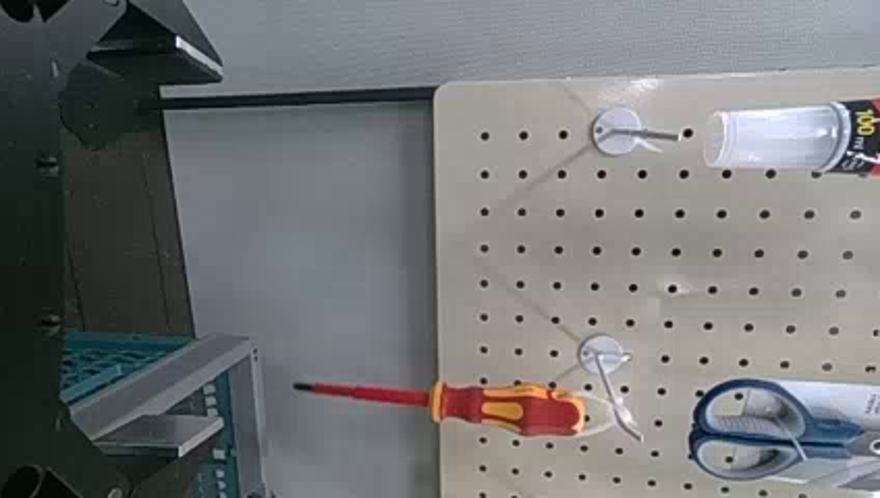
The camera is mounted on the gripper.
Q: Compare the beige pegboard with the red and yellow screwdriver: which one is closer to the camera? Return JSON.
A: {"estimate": "red and yellow screwdriver"}
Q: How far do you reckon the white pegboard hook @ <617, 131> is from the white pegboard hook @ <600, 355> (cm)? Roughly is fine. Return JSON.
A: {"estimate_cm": 17}
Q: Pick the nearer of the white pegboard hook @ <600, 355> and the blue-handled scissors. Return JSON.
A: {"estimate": "blue-handled scissors"}
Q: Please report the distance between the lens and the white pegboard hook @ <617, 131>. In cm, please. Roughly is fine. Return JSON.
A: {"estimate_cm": 32}
